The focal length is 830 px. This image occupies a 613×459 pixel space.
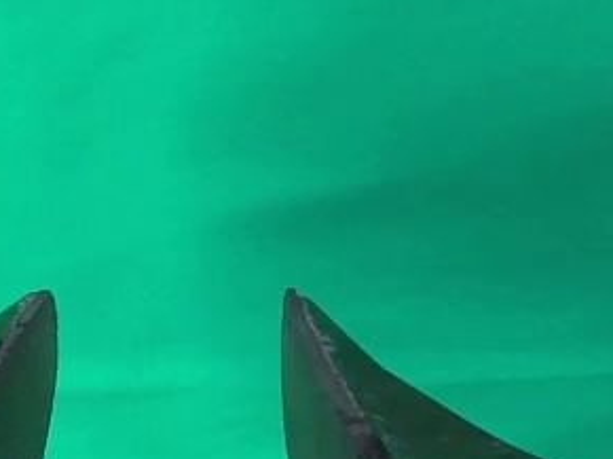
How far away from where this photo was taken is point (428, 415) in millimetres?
95

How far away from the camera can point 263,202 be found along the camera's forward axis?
19.7cm

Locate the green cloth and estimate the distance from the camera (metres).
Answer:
(178, 68), 0.190 metres

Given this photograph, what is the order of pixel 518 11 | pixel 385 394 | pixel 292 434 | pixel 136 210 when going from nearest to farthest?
pixel 385 394 → pixel 292 434 → pixel 518 11 → pixel 136 210

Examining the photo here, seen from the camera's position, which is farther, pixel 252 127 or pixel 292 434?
pixel 252 127

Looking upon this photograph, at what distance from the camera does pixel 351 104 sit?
188mm

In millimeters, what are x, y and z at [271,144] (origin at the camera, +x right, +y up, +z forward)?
(-8, 20, 192)

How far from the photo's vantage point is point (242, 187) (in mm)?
196

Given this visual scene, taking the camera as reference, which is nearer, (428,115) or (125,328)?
(428,115)

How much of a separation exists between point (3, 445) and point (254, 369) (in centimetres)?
10.7

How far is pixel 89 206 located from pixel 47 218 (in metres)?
0.012

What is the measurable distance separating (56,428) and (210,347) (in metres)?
0.053

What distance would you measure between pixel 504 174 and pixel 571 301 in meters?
0.033

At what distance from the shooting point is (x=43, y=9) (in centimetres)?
18.9

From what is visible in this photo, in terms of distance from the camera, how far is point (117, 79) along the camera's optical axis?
0.630 feet

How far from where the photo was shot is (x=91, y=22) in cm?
18.9

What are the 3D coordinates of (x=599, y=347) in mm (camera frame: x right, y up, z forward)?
(65, -27, 197)

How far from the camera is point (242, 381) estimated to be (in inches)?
8.37
